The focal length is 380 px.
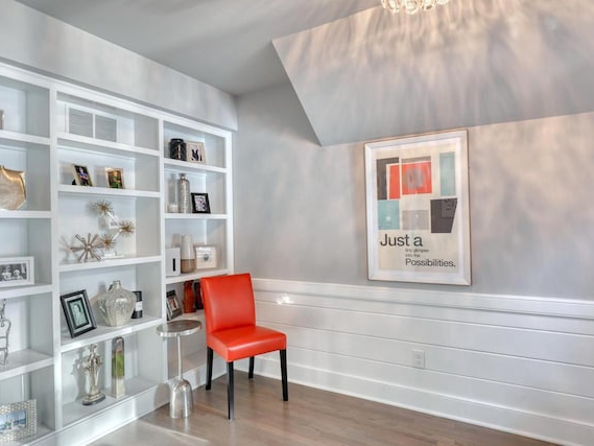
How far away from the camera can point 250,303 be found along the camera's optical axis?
122 inches

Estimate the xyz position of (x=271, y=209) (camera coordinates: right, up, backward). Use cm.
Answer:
(-23, 12, -341)

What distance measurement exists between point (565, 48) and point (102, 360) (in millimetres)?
3481

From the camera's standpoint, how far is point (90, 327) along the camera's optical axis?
2.49 m

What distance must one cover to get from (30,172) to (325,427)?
2434 millimetres

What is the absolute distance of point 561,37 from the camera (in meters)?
2.00

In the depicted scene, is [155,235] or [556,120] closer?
[556,120]

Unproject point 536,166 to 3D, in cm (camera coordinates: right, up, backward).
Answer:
(145, 34, -235)

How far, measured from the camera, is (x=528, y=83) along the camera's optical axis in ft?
7.25

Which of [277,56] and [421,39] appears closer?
[421,39]

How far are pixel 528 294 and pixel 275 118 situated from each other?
2328mm

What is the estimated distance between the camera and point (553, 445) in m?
2.26

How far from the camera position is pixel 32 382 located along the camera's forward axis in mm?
2283

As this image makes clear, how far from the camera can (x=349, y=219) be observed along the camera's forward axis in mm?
3001

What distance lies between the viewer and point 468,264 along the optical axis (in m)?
2.54

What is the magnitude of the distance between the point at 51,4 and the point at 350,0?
163 centimetres

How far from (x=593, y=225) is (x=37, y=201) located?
3.26 m

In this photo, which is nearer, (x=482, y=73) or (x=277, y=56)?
(x=482, y=73)

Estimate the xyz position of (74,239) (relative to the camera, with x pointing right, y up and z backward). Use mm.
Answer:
(-1512, -113, -2561)

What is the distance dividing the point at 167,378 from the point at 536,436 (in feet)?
8.19

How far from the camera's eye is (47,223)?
7.17 ft
